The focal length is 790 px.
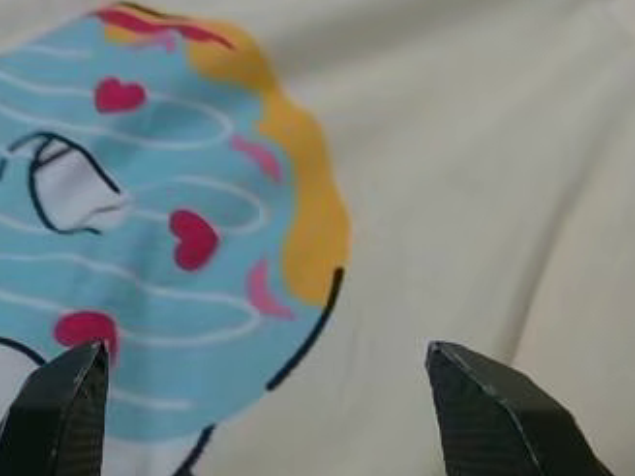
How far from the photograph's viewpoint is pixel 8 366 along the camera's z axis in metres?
0.181

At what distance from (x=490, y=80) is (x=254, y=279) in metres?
0.095

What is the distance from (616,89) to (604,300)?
2.78 inches

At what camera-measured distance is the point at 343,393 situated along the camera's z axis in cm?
18.3

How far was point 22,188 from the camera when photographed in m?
0.219

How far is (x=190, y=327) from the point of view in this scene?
19.2 cm

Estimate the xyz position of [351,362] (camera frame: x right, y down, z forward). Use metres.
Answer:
(0.008, 0.030, 0.188)

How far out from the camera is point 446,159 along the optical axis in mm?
223

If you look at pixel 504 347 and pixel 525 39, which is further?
pixel 525 39

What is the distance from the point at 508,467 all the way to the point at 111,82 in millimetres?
196

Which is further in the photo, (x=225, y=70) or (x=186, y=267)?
(x=225, y=70)

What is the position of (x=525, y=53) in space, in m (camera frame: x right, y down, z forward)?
(0.060, -0.054, 0.247)

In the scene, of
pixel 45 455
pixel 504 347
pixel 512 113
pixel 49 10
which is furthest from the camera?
pixel 49 10

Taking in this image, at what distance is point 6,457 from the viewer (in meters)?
0.075

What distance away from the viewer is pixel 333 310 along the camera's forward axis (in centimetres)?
19.5

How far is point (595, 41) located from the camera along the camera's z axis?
0.248 m

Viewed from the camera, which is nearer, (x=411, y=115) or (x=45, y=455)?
(x=45, y=455)

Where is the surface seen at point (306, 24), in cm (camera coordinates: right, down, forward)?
(-0.4, -6.9, 26.2)

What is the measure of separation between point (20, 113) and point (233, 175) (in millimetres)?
76

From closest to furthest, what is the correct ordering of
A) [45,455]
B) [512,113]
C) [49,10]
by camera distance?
[45,455] → [512,113] → [49,10]

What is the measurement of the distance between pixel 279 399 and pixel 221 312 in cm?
2.7

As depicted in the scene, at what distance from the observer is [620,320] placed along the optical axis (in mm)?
191

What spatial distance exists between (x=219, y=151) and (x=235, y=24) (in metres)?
0.059
